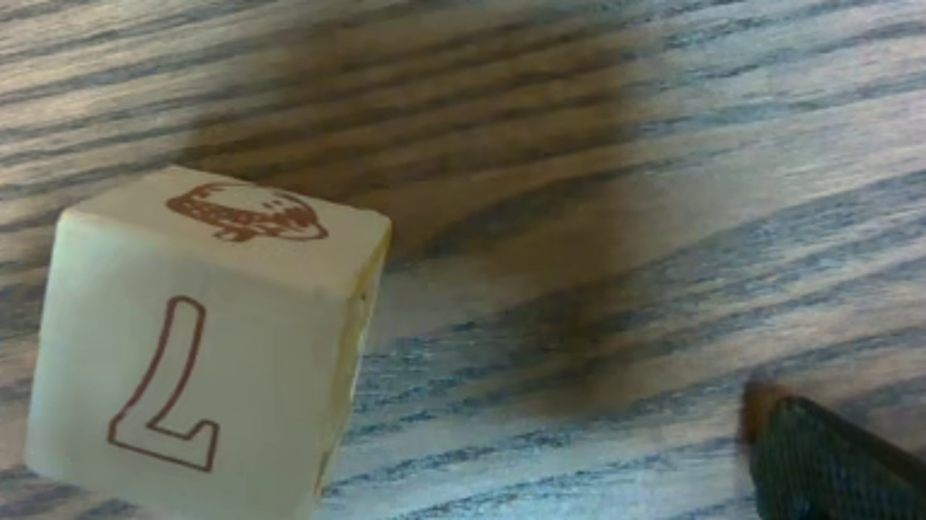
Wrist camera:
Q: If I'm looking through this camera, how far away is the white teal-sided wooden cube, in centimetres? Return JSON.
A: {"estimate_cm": 7.6}
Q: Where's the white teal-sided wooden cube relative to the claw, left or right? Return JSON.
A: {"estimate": "left"}
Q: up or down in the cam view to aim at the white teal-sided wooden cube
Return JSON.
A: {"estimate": "up"}
